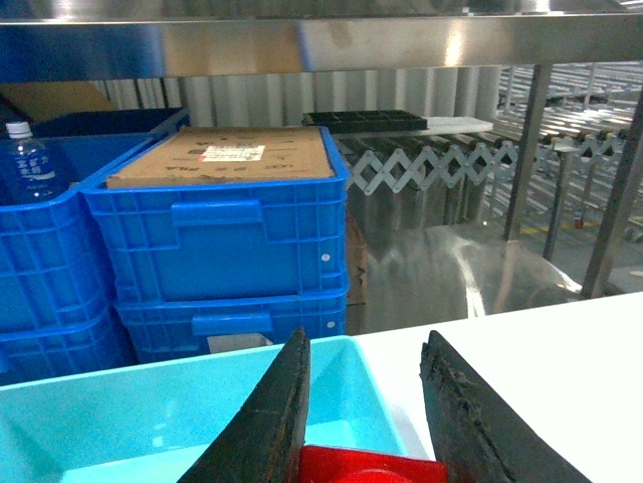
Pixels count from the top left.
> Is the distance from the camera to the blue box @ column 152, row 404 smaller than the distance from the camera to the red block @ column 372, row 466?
no
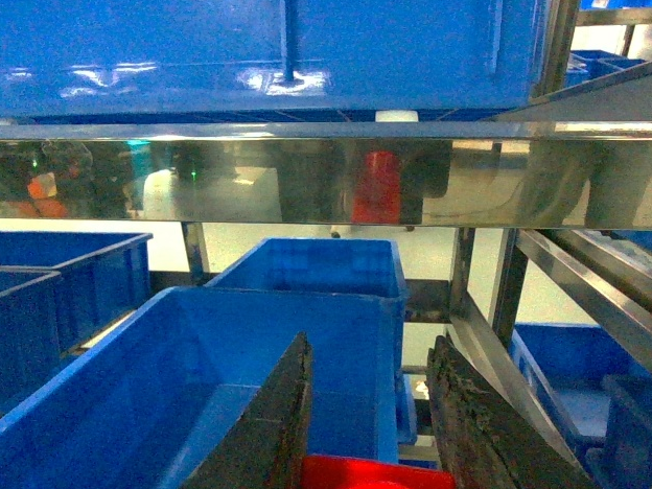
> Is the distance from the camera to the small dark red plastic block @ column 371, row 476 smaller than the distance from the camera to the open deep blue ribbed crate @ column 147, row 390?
yes
